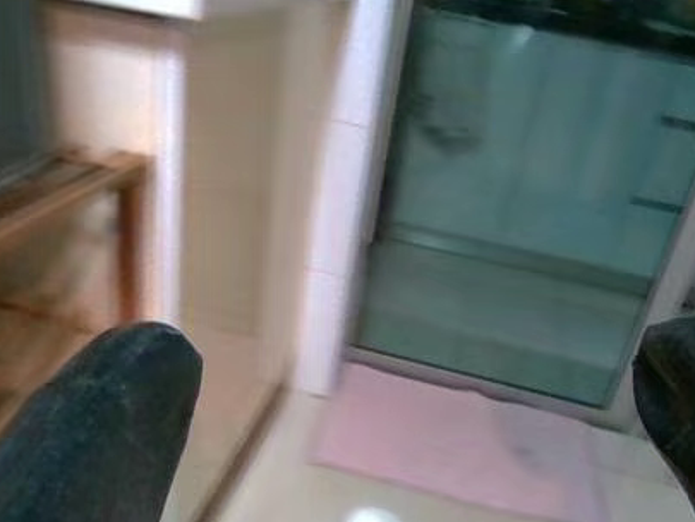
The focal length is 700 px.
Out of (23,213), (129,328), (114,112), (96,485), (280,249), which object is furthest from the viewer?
(280,249)

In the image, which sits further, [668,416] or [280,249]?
[280,249]

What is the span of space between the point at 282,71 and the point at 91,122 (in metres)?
0.284

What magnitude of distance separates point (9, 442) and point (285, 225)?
2.909 feet

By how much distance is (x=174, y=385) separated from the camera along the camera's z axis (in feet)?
0.300

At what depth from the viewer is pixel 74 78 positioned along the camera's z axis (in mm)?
569

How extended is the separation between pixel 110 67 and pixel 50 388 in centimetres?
55.1

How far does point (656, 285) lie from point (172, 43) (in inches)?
37.34

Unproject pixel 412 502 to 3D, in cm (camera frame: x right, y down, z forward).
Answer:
(10.3, 37.8, 105.5)

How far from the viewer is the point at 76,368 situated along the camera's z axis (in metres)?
0.079

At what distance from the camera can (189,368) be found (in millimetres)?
98

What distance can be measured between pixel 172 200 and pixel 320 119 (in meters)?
0.390

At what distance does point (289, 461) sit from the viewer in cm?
108.5

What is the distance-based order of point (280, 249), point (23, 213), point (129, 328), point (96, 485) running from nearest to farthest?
point (96, 485)
point (129, 328)
point (23, 213)
point (280, 249)

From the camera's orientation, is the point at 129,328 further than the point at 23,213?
No

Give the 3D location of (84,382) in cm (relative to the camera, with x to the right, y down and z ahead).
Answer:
(-2.9, 1.3, 7.5)

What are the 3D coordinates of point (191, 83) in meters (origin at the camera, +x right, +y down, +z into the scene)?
(-0.132, -0.151, 0.593)

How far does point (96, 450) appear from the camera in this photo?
6.8 cm

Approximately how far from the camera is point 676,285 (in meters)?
1.149

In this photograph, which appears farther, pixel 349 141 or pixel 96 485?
pixel 349 141

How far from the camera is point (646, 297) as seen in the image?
1.243 meters

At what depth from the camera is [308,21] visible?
843mm
